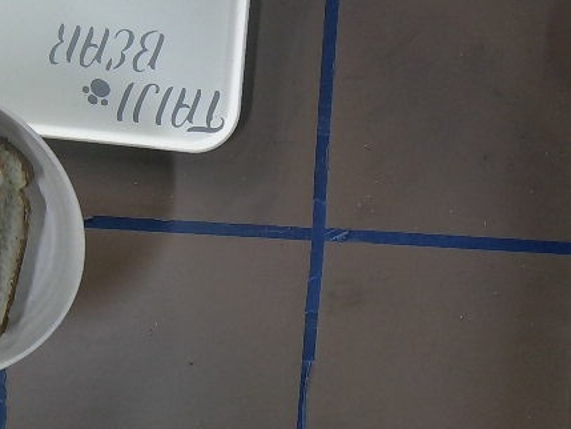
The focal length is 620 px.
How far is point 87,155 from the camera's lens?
474mm

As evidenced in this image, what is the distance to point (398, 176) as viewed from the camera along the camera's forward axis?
478mm

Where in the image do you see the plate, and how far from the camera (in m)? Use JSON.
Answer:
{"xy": [53, 275], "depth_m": 0.434}

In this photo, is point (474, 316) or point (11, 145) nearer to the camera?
point (11, 145)

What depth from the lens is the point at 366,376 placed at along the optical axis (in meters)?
0.49

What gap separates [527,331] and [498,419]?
7.6 centimetres

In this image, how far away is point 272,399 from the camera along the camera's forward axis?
491 mm

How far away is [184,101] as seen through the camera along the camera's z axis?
1.544 ft

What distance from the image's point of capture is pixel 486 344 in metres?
0.49

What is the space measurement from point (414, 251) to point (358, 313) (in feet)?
0.22

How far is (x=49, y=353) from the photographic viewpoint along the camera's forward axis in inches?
19.02

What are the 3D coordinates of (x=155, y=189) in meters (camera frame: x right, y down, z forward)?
(-0.100, -0.019, 0.477)

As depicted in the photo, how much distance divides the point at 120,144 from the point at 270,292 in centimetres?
16.0

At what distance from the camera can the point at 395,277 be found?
48.4 centimetres

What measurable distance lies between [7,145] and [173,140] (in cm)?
11.8

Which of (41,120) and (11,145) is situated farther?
(41,120)

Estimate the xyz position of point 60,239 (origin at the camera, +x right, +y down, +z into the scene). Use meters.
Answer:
(-0.157, 0.017, 0.431)
